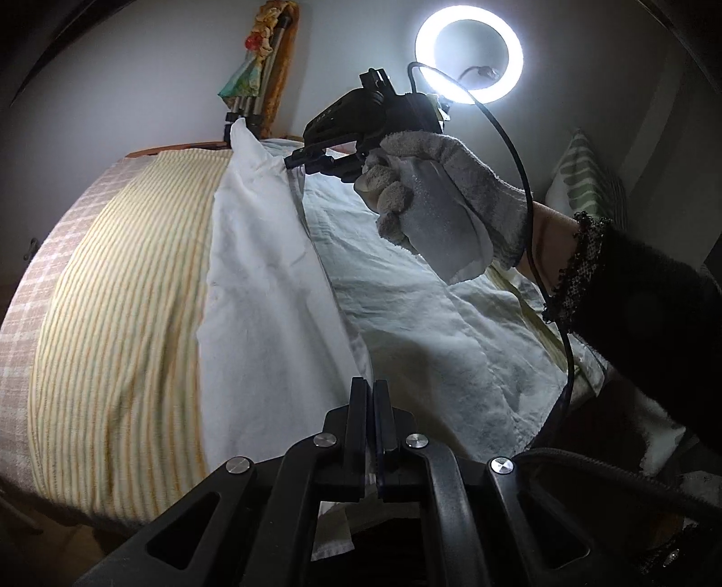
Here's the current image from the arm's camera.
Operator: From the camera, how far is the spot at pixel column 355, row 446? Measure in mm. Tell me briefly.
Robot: About 75 millimeters.
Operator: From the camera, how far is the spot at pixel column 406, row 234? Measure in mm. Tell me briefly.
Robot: About 188 millimeters.
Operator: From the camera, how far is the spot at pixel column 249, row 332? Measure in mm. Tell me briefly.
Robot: About 175 millimeters.
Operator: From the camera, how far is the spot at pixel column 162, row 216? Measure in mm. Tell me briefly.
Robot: About 246 millimeters.
